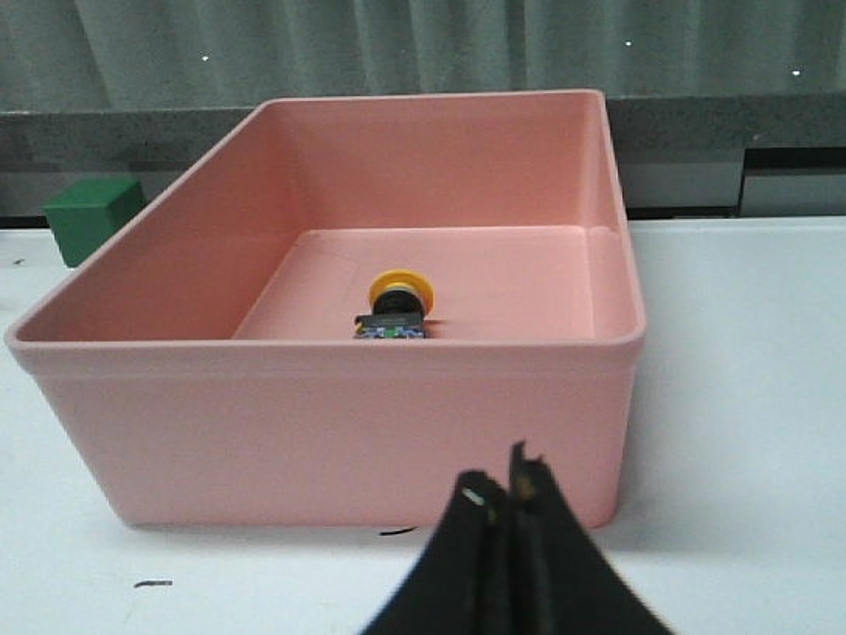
Is the gripper to the right of the pink bin located at 359,427? Answer: yes
If we drive the gripper forward 9 inches, do the fingertips stop short of the point where they'd be even with the button? Answer: yes
If someone slid the pink bin located at 359,427 over to the button, would it travel up or down in the frame? Answer: up
Would you say the pink bin located at 359,427 is closer to the viewer than the button, or farther from the viewer? Answer: closer
Should the gripper move right or left so that it ends up closer to the button? Answer: left
